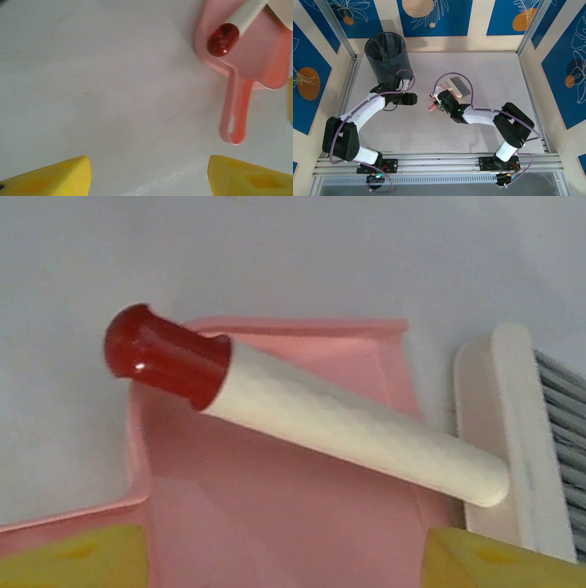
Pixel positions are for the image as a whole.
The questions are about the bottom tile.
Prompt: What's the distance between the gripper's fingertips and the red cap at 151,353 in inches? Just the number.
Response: 2.6

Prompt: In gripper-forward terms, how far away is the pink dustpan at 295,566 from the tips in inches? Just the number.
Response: 2.4

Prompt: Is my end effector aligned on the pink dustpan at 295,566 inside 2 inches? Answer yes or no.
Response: No.

